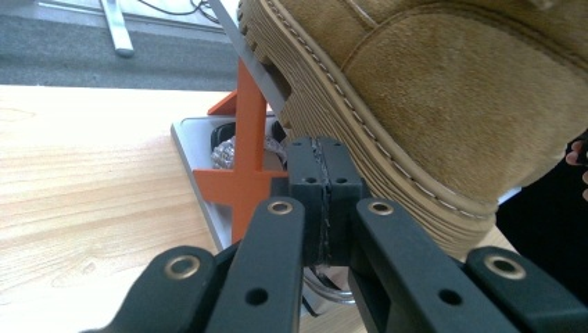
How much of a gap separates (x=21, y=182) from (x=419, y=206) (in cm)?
30.1

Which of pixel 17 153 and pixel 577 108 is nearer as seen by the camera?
pixel 577 108

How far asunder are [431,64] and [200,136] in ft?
0.903

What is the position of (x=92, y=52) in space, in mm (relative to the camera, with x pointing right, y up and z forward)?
(-797, 453, 1184)

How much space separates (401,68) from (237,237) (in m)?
0.186

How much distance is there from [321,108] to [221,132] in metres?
0.224

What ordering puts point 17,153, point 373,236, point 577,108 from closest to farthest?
1. point 373,236
2. point 577,108
3. point 17,153

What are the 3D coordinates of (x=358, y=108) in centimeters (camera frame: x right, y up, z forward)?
(3.3, 2.8, 14.9)

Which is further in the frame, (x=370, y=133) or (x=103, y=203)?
(x=103, y=203)

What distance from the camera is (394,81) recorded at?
144mm

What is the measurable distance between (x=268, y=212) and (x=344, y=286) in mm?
192

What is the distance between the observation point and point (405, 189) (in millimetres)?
137

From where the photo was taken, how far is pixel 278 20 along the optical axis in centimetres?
17.7

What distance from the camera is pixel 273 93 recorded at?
0.625 feet

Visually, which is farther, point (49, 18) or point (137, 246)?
point (49, 18)

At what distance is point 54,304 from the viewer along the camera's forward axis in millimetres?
209

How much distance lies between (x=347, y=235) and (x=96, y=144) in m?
0.297

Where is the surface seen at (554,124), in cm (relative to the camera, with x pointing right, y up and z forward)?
(11.8, 1.9, 13.4)

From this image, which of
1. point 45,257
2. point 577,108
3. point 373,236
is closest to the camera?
point 373,236

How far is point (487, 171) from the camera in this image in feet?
0.456

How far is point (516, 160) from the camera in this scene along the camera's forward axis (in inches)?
5.47

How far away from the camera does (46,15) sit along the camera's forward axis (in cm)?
118.2

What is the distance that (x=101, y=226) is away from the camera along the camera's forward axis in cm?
25.3
